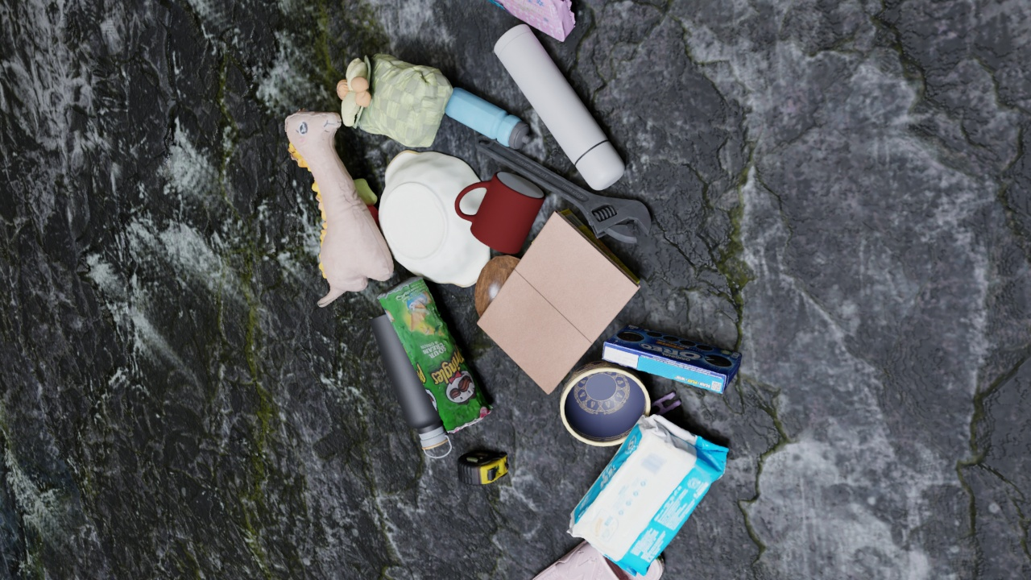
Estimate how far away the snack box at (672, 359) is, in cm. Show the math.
Edge pixels: (605, 341), (735, 375)
Real size across the line of sight ≈ 16.3 cm
Size in pixels = √((735 − 605)² + (375 − 341)²) = 134 px
Focal length ≈ 740 px
Depth = focal length × real size ÷ size in pixels = 740 × 16.3 ÷ 134 = 90.0 cm
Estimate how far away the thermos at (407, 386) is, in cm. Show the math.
Edge pixels: (373, 318), (442, 457)
Real size across the line of sight ≈ 23.2 cm
Size in pixels = √((442 − 373)² + (457 − 318)²) = 155 px
Depth = focal length × real size ÷ size in pixels = 740 × 23.2 ÷ 155 = 110.8 cm
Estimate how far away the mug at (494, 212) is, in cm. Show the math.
Edge pixels: (459, 193), (531, 229)
Real size across the line of sight ≈ 10.5 cm
Size in pixels = √((531 − 459)² + (229 − 193)²) = 80 px
Depth = focal length × real size ÷ size in pixels = 740 × 10.5 ÷ 80 = 97.1 cm
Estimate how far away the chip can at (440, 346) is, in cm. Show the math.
Edge pixels: (399, 283), (472, 425)
Real size across the line of sight ≈ 22.7 cm
Size in pixels = √((472 − 399)² + (425 − 283)²) = 160 px
Depth = focal length × real size ÷ size in pixels = 740 × 22.7 ÷ 160 = 105.0 cm
